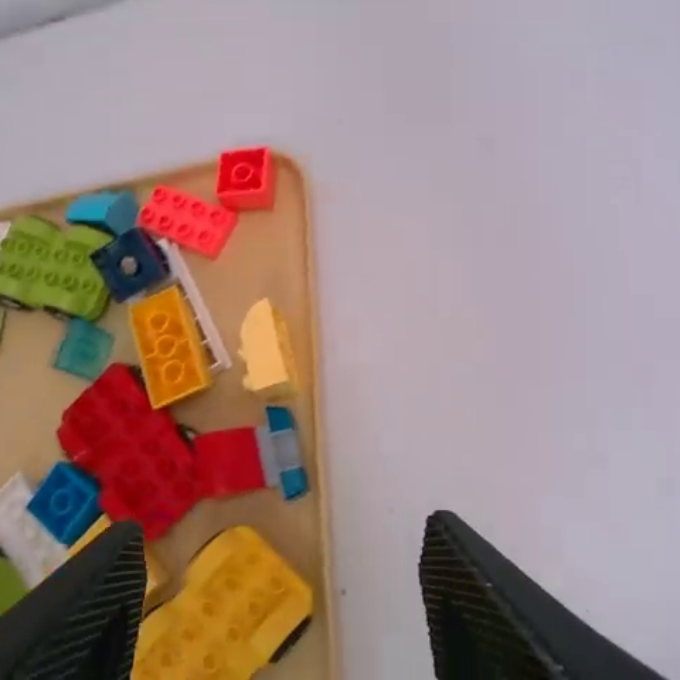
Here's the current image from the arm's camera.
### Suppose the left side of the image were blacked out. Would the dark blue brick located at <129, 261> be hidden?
yes

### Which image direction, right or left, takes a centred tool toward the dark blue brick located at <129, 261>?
left

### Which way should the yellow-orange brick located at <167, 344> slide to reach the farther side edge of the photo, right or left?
right

